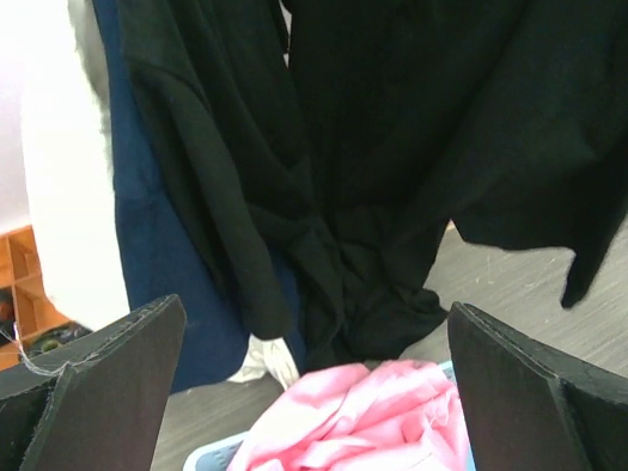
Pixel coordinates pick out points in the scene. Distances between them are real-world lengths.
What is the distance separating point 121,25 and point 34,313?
0.510 m

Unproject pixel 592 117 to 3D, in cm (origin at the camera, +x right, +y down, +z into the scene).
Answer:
(15.6, -6.6, 26.1)

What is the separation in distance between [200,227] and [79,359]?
0.162m

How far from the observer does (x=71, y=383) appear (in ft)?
0.270

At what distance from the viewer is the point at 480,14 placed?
0.274 metres

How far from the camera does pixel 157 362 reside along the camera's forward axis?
4.94 inches

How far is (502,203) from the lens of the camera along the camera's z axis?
1.032ft

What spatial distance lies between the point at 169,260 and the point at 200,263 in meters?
0.019

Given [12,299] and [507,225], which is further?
[12,299]

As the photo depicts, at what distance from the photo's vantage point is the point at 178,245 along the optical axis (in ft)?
0.846

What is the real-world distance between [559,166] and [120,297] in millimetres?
281

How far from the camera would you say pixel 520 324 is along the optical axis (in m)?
0.568

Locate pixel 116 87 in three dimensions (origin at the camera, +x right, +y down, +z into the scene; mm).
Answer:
(-82, -61, 198)

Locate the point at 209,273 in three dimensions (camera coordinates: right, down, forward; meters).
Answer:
(-0.062, 0.023, 0.281)

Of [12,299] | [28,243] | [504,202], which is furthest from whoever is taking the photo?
[28,243]

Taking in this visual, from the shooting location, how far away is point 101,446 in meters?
0.093

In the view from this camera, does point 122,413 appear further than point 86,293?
No

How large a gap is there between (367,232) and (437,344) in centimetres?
18.6

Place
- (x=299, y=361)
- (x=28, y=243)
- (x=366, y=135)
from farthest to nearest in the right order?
(x=28, y=243) > (x=299, y=361) > (x=366, y=135)

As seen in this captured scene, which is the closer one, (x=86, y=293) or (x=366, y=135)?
(x=86, y=293)

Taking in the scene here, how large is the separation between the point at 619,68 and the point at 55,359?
11.14 inches

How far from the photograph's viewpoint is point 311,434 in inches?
16.54

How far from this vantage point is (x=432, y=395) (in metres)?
0.453
